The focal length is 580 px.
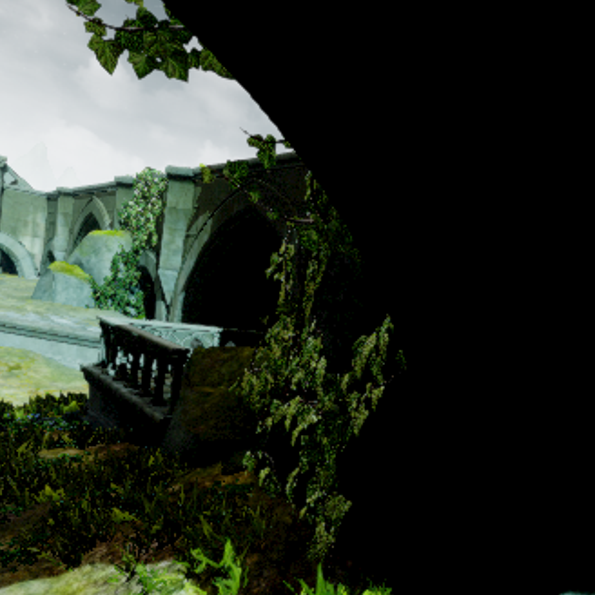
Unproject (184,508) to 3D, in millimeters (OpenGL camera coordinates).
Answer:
(-1036, -2006, -5451)

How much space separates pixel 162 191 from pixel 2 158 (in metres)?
17.6

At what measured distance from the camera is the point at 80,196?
29715 mm

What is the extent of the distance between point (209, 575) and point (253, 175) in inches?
468

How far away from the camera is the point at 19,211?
1381 inches

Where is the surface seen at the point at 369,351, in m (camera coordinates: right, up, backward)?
(0.63, -0.47, -4.89)

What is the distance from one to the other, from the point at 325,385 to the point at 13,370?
11.7 m

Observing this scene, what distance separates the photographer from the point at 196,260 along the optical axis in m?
17.6

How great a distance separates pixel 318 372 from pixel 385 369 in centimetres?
80

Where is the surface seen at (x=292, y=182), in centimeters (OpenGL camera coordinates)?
(1, 253, -1381)

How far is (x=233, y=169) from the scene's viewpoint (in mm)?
4370

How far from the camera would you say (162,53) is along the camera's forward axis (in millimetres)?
4037

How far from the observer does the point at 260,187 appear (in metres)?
14.9

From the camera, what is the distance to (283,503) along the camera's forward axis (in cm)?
557

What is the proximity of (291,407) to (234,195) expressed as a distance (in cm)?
1115

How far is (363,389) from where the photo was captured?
5.07 meters

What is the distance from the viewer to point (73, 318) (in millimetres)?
19254
